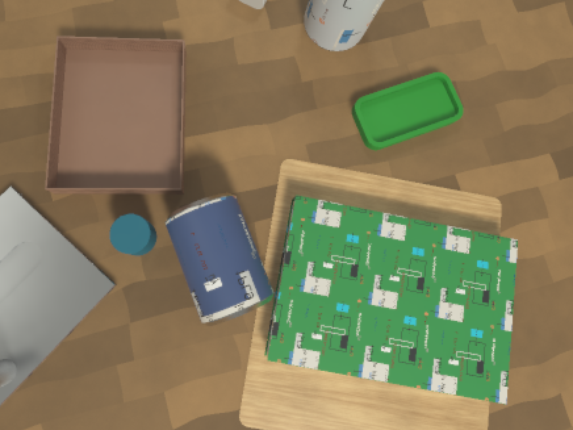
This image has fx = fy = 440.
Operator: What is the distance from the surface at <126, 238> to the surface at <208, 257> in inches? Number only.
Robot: 3.4
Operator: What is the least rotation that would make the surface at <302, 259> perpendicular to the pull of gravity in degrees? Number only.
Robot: 0
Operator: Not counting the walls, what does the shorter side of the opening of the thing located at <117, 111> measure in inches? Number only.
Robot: 5.2
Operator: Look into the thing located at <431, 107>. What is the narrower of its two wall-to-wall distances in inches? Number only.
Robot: 2.0
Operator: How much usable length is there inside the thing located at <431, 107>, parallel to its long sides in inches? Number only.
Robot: 4.4
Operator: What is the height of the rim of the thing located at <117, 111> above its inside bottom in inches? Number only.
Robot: 1.0
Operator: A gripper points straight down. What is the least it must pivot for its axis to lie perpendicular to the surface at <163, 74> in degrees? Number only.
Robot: 0
